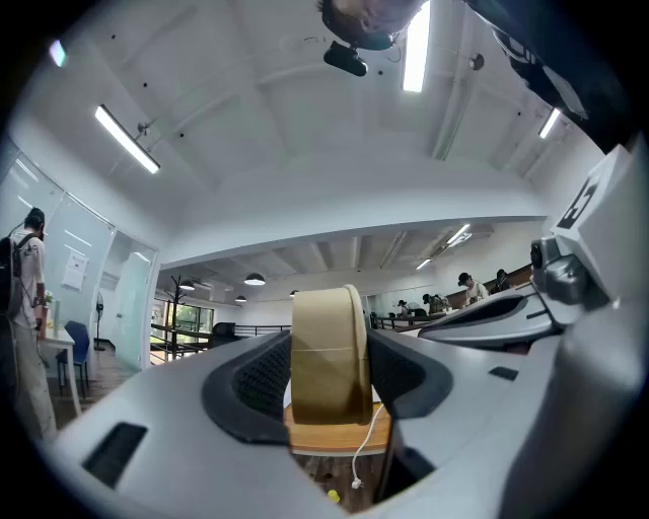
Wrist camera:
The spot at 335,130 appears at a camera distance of 1.96 meters.
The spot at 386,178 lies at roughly 1.99 meters from the camera.
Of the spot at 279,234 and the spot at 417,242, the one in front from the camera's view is the spot at 279,234.
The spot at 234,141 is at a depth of 1.93 meters.
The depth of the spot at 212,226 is 2.21 meters.
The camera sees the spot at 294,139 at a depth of 2.08 meters.
